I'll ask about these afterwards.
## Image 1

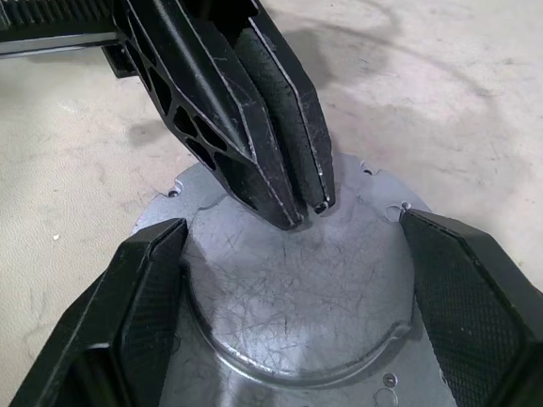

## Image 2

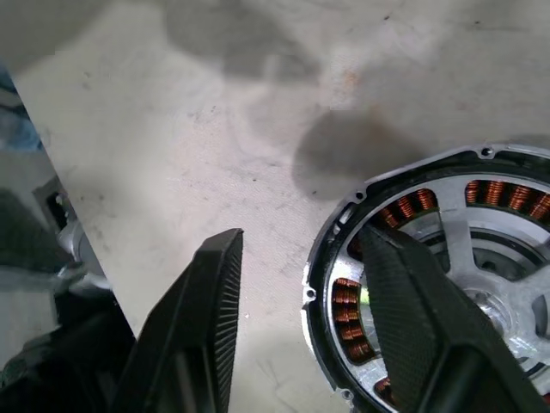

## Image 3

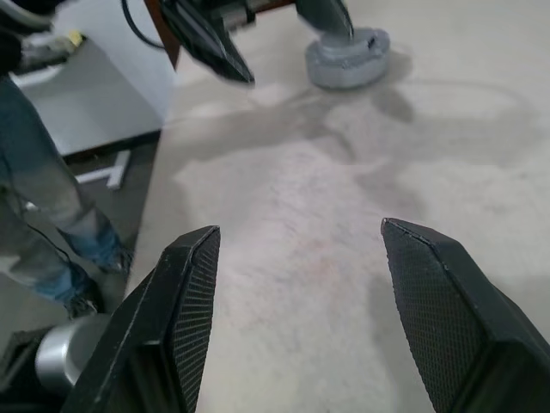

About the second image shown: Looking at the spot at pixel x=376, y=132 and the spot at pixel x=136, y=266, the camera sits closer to the spot at pixel x=376, y=132.
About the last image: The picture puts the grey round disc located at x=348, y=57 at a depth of 0.32m.
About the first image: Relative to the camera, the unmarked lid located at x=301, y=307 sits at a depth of 0.09m.
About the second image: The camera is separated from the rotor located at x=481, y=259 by 0.10m.
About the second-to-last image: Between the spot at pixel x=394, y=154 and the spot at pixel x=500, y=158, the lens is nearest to the spot at pixel x=500, y=158.
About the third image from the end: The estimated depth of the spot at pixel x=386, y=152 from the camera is 0.15m.
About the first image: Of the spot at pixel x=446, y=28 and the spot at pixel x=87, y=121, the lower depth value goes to the spot at pixel x=87, y=121.
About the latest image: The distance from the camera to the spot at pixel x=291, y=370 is 0.17m.
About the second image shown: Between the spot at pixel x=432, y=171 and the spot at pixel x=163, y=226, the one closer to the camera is the spot at pixel x=432, y=171.
